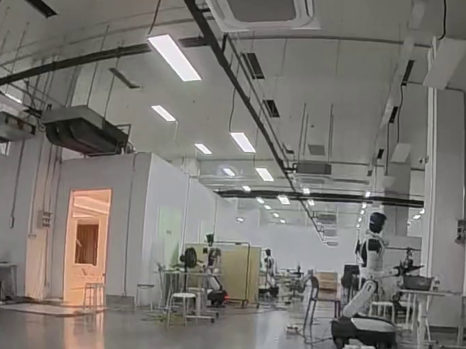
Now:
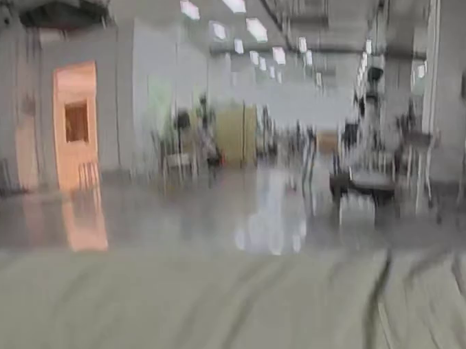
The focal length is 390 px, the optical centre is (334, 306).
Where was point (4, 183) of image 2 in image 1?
[11, 288]
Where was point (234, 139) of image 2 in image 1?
[238, 279]
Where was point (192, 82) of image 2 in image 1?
[200, 219]
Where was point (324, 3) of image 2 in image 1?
[327, 151]
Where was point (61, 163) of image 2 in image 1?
[68, 280]
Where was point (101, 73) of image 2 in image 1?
[115, 198]
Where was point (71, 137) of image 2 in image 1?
[80, 257]
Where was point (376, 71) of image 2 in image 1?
[379, 217]
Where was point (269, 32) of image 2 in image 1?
[275, 176]
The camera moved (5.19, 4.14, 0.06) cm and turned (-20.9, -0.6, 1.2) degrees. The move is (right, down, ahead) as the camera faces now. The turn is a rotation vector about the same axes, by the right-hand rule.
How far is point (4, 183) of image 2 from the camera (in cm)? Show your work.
In image 1: (11, 288)
Lens distortion: too large to triangulate
Estimated depth ≈ 538.2 cm
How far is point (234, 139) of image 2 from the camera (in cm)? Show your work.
In image 1: (238, 279)
Lens distortion: too large to triangulate
Estimated depth ≈ 678.4 cm
